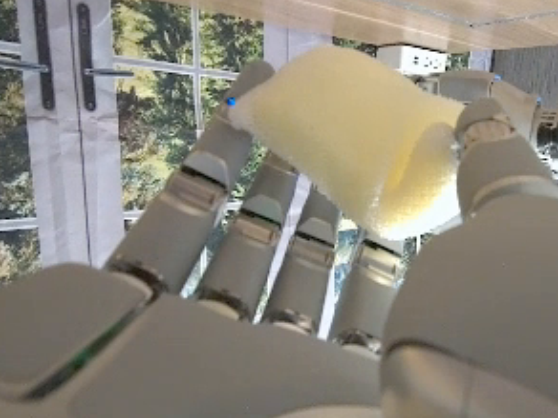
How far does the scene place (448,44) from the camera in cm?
80.2

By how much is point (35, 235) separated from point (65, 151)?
0.111m

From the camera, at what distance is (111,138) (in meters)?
0.655

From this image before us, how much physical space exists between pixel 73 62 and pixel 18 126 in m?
0.104

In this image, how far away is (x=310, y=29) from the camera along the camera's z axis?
77.1 cm

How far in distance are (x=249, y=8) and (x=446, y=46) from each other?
41.2cm

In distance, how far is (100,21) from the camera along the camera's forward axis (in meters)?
0.634

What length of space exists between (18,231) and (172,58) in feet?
1.001

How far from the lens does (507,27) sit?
2.010 ft

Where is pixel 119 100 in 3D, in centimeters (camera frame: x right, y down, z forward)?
(-21.8, -14.1, 65.4)

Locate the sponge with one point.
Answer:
(352, 138)

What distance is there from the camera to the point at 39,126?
2.013 ft

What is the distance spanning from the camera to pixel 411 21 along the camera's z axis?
636 mm

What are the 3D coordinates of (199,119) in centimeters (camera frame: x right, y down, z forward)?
(-11.9, -13.1, 71.4)

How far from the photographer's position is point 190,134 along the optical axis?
2.327 ft
